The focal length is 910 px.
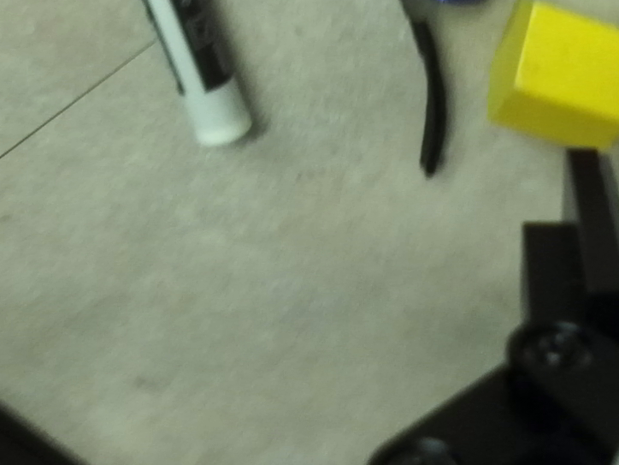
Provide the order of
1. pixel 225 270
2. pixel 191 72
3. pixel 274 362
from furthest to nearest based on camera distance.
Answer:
pixel 274 362 → pixel 225 270 → pixel 191 72

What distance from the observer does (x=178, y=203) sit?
34.1 centimetres

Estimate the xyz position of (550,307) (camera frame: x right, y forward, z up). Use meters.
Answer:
(0.031, 0.116, -0.010)

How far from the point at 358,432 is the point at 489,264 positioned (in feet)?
0.33

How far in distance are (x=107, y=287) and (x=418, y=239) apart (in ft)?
0.39

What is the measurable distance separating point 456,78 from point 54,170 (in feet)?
0.47

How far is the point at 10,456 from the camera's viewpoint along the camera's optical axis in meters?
0.40

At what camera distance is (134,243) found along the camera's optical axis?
1.159 ft

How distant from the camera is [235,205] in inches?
13.38

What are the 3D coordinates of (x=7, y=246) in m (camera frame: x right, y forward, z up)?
(-0.106, 0.358, -0.004)

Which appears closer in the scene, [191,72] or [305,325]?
[191,72]

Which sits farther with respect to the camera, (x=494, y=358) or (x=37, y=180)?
(x=494, y=358)

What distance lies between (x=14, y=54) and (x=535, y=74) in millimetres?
168

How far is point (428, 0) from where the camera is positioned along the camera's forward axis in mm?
287

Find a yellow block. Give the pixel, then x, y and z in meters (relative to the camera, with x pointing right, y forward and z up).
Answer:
(568, 74), at (0.076, 0.260, 0.046)

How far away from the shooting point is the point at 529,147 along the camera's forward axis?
31.4 cm

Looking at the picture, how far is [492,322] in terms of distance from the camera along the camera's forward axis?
1.181 feet

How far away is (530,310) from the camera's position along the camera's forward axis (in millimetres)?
117
